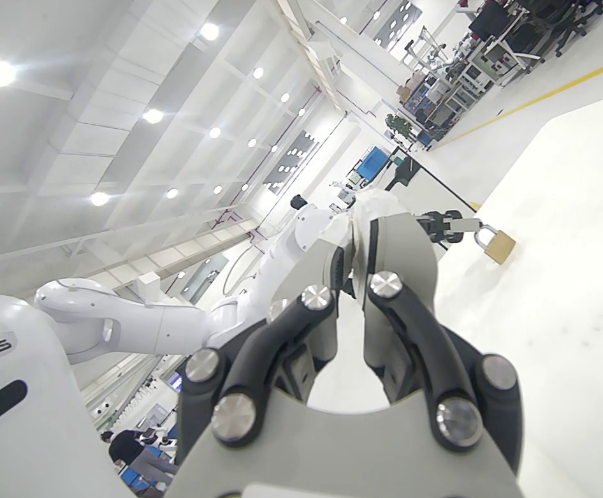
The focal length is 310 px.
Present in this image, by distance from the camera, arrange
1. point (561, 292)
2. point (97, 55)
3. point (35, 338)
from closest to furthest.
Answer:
point (561, 292), point (35, 338), point (97, 55)

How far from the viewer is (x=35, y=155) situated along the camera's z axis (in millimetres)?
3306

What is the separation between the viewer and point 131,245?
225.51 inches

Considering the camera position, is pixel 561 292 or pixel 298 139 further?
pixel 298 139

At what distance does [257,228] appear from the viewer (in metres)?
6.954

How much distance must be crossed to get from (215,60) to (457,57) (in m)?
4.606

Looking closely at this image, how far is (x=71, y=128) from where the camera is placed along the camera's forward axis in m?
3.284

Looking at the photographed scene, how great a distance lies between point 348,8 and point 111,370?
7.513 m

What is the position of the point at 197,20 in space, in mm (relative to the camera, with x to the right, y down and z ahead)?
(-1223, -2630, 3282)

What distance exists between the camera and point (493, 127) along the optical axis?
3856 millimetres

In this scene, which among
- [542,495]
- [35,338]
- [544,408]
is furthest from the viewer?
[35,338]

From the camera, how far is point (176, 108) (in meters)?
4.220

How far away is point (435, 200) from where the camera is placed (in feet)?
8.080

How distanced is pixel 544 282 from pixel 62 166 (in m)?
4.553

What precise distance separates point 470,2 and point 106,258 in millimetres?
8534

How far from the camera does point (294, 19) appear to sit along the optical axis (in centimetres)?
425.4

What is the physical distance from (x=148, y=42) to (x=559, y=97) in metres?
4.324

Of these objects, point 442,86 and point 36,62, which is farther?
point 442,86

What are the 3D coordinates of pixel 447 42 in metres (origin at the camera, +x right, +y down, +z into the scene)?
(3.037, -4.298, 5.553)

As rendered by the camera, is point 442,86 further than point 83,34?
Yes

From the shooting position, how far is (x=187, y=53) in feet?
12.143

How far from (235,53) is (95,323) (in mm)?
4887

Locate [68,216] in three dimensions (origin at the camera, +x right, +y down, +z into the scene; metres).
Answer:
(-3.121, -0.432, 4.216)
